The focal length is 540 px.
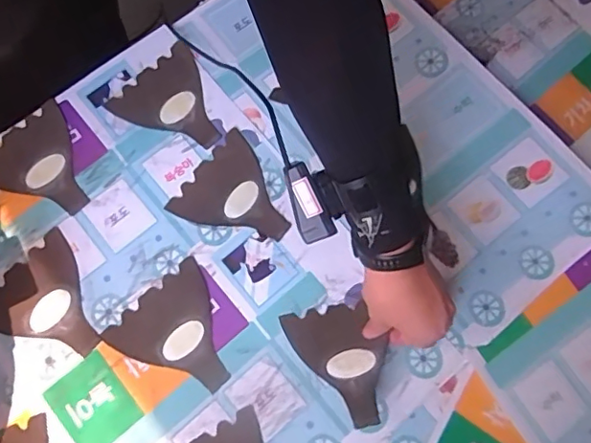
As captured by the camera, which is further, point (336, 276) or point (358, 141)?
point (336, 276)

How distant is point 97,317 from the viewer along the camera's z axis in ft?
1.853

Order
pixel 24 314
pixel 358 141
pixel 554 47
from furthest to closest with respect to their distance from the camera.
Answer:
pixel 554 47, pixel 24 314, pixel 358 141

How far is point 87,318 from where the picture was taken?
56.3cm

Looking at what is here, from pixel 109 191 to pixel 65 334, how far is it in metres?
0.162

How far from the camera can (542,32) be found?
76.5 centimetres

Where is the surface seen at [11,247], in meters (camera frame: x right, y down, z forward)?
(-0.313, 0.029, 0.562)

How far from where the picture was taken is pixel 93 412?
54.3 cm

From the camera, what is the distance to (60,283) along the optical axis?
564mm

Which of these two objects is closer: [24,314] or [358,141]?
[358,141]

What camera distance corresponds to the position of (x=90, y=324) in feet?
1.844

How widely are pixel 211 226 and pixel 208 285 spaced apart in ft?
0.219

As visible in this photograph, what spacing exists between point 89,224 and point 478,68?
506mm

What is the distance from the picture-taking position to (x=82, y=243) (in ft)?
1.898

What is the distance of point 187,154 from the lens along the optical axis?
24.60 inches

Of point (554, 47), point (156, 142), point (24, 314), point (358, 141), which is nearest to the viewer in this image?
point (358, 141)

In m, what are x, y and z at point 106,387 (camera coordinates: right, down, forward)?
(-0.197, 0.172, 0.551)

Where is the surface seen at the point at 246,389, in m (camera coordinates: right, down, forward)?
(-0.054, 0.175, 0.573)

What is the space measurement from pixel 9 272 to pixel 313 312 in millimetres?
334

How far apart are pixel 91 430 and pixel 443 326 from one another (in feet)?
1.180

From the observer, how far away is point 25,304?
1.815 feet

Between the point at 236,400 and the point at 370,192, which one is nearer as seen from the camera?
the point at 370,192

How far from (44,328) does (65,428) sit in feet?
0.335
